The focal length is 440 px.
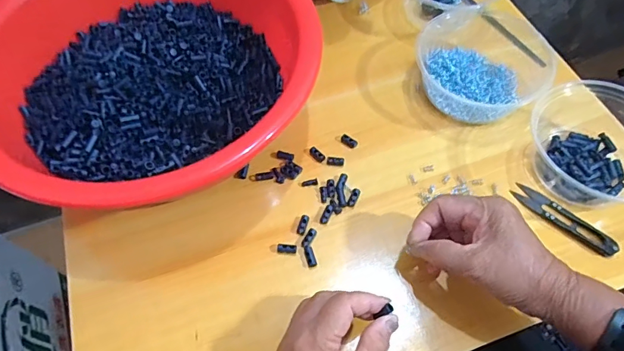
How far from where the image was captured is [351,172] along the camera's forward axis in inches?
18.02

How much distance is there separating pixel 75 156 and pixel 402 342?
1.120 feet

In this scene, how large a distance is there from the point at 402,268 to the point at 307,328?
128 mm

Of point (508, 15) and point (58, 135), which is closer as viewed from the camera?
point (58, 135)

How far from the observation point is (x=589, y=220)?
1.382 feet

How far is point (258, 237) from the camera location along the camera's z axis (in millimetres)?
427

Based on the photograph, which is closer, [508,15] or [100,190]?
[100,190]

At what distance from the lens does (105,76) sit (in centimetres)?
42.6

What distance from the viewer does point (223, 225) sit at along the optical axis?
433 millimetres

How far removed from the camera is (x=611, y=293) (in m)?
0.31

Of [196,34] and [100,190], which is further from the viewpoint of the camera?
[196,34]

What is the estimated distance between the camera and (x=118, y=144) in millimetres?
407

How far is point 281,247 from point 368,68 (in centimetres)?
25.4

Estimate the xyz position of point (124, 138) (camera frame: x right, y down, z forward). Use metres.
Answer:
(-0.178, -0.035, 0.412)

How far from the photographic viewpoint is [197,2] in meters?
0.53

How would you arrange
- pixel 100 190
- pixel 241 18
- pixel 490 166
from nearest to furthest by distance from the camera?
pixel 100 190
pixel 490 166
pixel 241 18

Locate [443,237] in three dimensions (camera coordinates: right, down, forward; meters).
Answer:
(0.110, 0.052, 0.363)

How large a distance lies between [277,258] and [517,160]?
270 millimetres

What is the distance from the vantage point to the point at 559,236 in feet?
1.38

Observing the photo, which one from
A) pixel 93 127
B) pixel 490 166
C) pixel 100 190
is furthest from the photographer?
pixel 490 166

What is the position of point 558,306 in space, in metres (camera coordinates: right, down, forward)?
(0.174, 0.093, 0.307)

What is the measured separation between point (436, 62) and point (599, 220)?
0.23 meters

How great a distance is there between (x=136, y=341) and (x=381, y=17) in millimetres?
474
